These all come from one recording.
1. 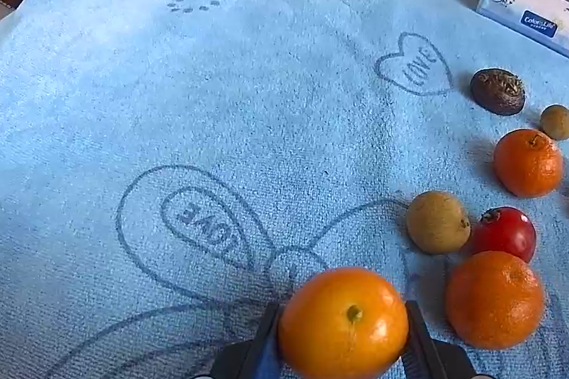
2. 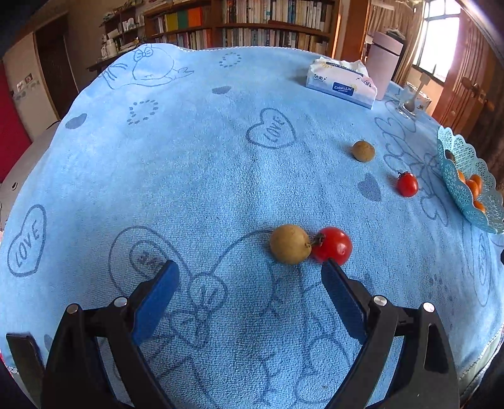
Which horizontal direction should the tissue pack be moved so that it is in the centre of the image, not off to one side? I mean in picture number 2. left
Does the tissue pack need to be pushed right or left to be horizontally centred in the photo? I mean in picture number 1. left
